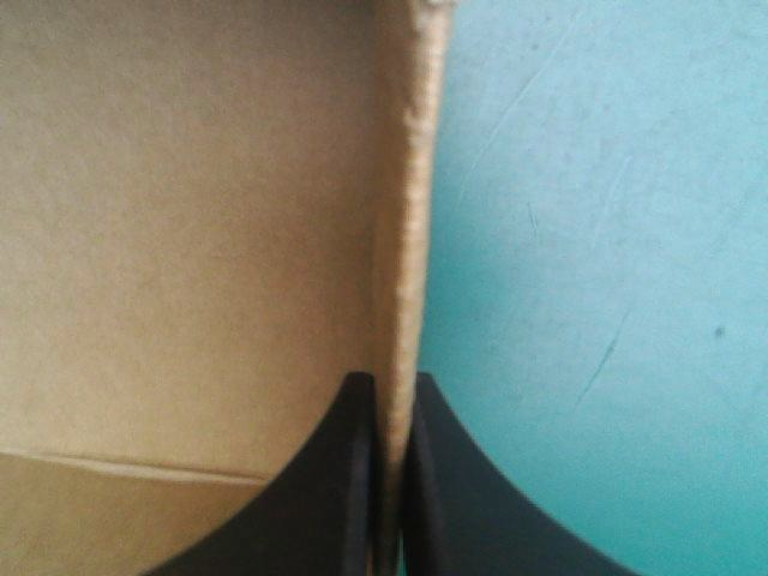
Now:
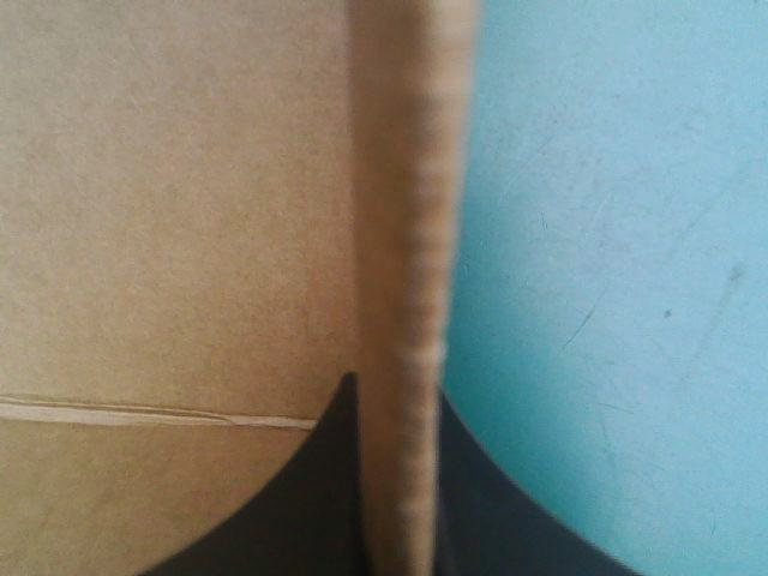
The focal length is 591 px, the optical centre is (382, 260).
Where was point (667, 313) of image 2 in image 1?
[719, 332]
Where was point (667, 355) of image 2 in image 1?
[722, 390]
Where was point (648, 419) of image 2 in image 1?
[700, 478]
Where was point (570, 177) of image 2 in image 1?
[565, 141]
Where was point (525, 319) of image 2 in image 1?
[518, 366]
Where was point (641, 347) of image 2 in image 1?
[685, 383]
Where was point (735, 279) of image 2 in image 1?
out of view
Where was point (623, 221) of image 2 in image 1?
[649, 202]
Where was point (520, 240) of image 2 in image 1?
[499, 250]
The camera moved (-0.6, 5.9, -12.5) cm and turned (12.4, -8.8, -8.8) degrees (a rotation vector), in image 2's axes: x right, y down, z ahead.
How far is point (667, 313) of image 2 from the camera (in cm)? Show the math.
Match in image 1: (719, 332)
Lens distortion: small
With the camera's turn undone = (719, 332) rotated by (-12.4, 8.8, 8.8) degrees = (851, 553)
Parallax in y = 553 - 313 = 240 px
Pixels from centre = 553 - 260 = 293 px
Depth = (focal length · move down - pixels from centre · move ahead) / parallax = (591 · 5.9 - 293 · (-12.5)) / 240 = (3486.9 - (-3662.5)) / 240 = 7149.4 / 240 = 29.8 cm
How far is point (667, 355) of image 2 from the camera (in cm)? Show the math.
Match in image 1: (722, 390)
Lens distortion: small
With the camera's turn undone = (722, 390) rotated by (-12.4, 8.8, 8.8) degrees = (855, 629)
Parallax in y = 629 - 355 = 274 px
Pixels from centre = 629 - 260 = 369 px
Depth = (focal length · move down - pixels from centre · move ahead) / parallax = (591 · 5.9 - 369 · (-12.5)) / 274 = (3486.9 - (-4612.5)) / 274 = 8099.4 / 274 = 29.6 cm
